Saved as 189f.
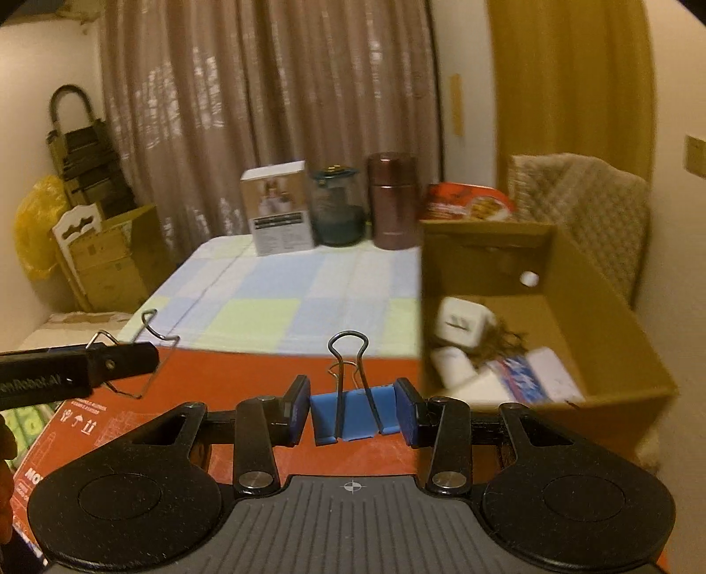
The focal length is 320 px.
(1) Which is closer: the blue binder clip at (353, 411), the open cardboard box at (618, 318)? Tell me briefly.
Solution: Looks like the blue binder clip.
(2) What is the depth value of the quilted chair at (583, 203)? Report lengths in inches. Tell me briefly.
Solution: Somewhere near 24.0 inches.
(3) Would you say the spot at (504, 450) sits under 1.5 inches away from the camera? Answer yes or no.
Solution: no
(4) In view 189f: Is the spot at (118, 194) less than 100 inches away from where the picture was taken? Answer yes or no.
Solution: yes
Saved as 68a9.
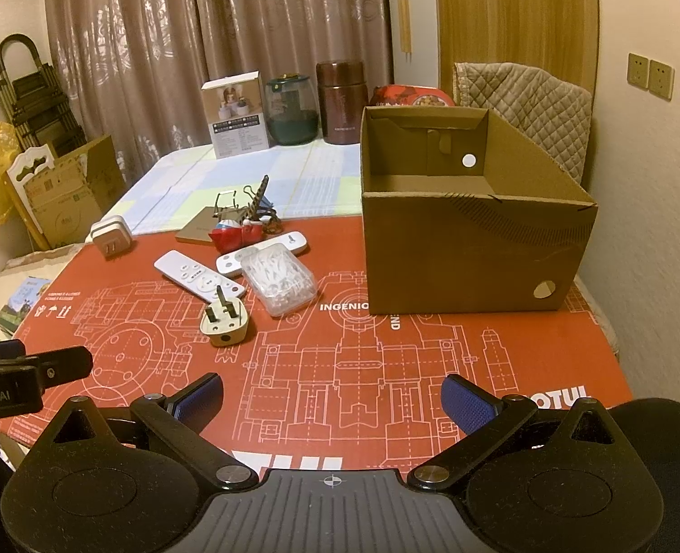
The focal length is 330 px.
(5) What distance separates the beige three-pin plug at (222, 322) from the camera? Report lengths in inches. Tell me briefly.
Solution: The depth is 12.3 inches.
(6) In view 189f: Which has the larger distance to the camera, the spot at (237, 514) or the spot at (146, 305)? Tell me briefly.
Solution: That's the spot at (146, 305).
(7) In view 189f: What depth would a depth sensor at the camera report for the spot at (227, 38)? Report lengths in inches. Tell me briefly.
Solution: Around 44.5 inches.
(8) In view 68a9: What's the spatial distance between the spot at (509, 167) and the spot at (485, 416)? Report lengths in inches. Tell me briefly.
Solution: That's roughly 17.5 inches.
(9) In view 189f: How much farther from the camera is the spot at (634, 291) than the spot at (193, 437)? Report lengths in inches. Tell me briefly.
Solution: Depth difference is 25.8 inches.
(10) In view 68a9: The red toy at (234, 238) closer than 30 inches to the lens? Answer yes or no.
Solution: yes
